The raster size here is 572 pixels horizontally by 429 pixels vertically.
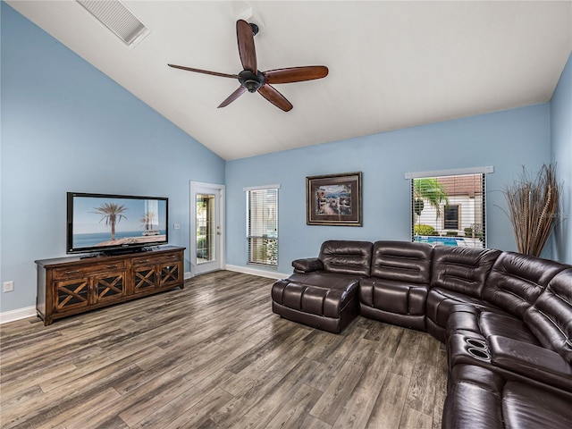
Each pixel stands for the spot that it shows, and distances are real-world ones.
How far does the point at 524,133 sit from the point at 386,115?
5.48 feet

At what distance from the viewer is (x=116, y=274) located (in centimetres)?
361

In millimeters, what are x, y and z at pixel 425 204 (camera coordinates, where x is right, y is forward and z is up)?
(2133, 3697, 157)

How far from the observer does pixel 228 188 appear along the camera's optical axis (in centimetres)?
604

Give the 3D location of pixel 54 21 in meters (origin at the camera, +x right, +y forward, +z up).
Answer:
(-3.08, 3.23, 2.58)

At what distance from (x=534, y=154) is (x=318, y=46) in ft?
9.73

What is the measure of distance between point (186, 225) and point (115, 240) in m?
1.52

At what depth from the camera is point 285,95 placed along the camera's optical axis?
3594 millimetres

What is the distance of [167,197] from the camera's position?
4.87 metres

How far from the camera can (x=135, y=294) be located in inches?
151

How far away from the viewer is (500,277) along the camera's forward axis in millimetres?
2475

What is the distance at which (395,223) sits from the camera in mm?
3916

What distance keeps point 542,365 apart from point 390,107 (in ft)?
10.4

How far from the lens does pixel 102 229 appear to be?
3723 millimetres

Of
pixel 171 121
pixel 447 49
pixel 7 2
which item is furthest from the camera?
pixel 171 121

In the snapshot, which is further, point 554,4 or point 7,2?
point 7,2

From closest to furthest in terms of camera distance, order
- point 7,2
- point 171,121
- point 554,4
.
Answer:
point 554,4, point 7,2, point 171,121

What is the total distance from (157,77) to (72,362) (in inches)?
153

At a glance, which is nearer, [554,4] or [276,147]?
[554,4]

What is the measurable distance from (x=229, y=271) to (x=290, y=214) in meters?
2.19

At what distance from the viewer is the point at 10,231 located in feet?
10.3

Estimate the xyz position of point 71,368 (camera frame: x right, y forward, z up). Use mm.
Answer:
(-1941, 2189, -1392)

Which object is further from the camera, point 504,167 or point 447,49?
point 504,167
